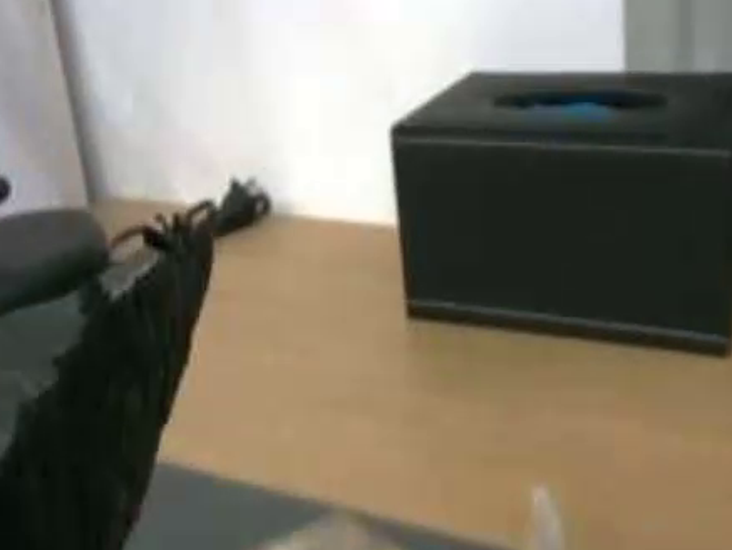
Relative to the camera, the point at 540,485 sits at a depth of 352 millimetres.
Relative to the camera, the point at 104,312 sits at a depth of 100 millimetres.
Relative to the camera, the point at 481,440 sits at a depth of 402 millimetres.
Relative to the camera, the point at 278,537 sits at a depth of 372 millimetres.
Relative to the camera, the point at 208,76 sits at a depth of 731 millimetres.
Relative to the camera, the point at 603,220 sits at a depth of 429 millimetres.
